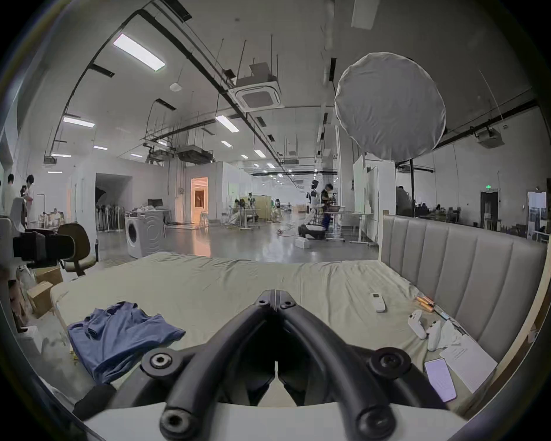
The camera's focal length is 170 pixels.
how far apart the spot at pixel (x=169, y=222) and the spot at pixel (x=224, y=215)
Measure in m.
Answer: roughly 2.7 m
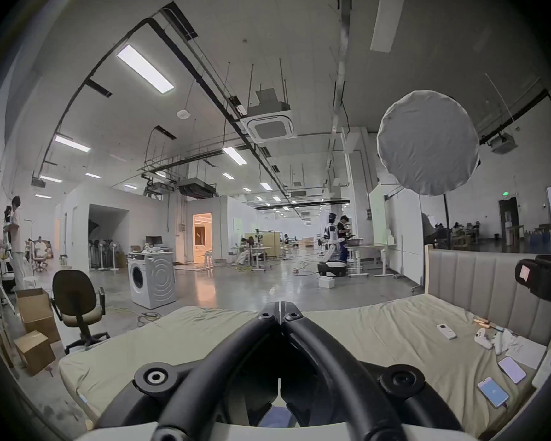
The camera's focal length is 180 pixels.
how far apart the spot at pixel (x=331, y=184) and the spot at pixel (x=159, y=282)
Measure in m.
Answer: roughly 7.4 m
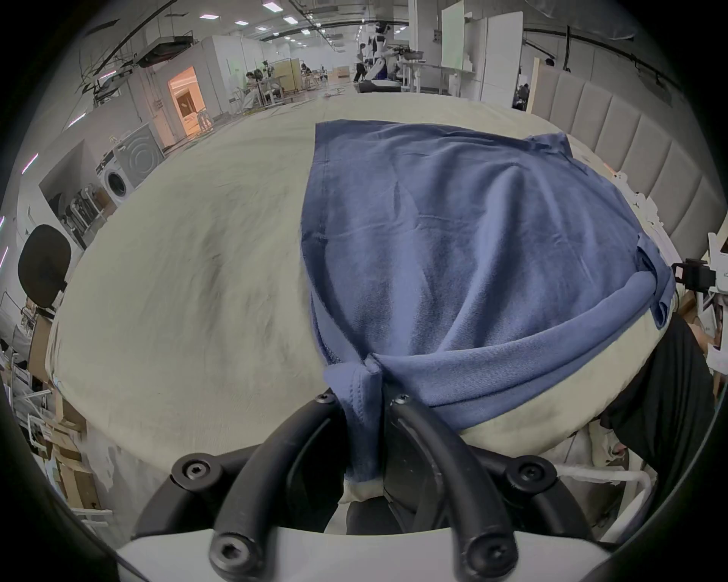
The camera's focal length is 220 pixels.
how far apart the spot at pixel (x=322, y=235) and the spot at pixel (x=480, y=142)
Measure in m.
Answer: roughly 0.3 m
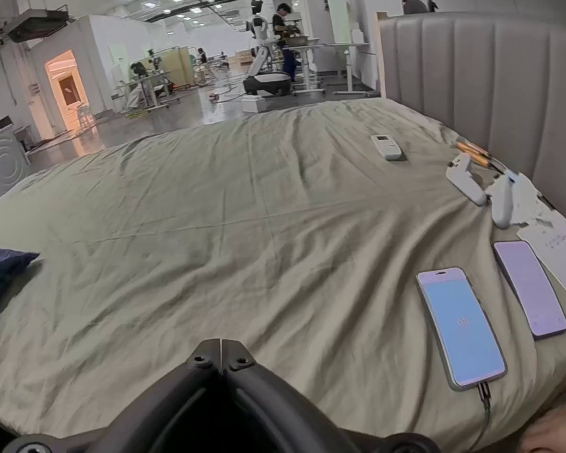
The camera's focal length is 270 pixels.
how far apart the spot at pixel (x=129, y=180) and the spot at pixel (x=208, y=65)
Measure in m.
Answer: roughly 6.9 m
